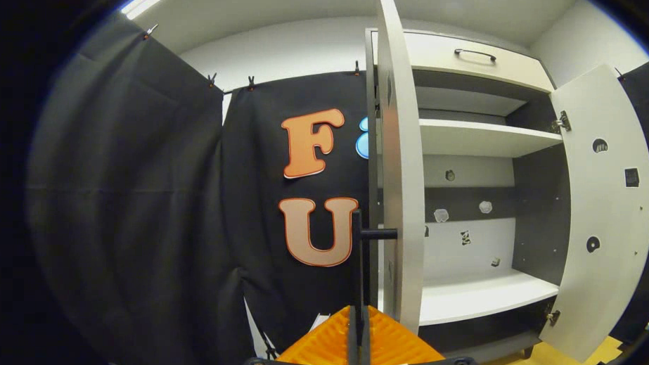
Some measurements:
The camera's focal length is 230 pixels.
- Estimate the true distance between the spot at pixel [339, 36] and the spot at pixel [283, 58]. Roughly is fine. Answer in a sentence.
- Measured point to point, the spot at pixel [339, 36] and the spot at pixel [283, 58] are 403 millimetres apart.
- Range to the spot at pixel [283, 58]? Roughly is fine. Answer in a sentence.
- From where the picture was taken, the spot at pixel [283, 58] is about 1199 millimetres away.
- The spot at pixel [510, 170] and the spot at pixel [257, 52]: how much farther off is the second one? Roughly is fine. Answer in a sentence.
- The depth of the spot at pixel [257, 52] exceeds that of the spot at pixel [510, 170] by 846 millimetres.
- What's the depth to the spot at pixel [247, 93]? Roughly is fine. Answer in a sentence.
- The estimated depth of the spot at pixel [247, 93] from the camera is 997 millimetres.
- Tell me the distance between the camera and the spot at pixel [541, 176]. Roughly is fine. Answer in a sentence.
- The estimated depth of the spot at pixel [541, 176] from the camera is 399 millimetres.
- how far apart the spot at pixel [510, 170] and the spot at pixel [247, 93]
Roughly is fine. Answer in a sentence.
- The Euclidean distance from the spot at pixel [510, 170] to the spot at pixel [247, 93] measures 1174 millimetres.
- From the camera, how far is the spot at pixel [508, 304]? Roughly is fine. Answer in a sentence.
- Along the camera's viewing axis, the spot at pixel [508, 304] is 283 millimetres out.
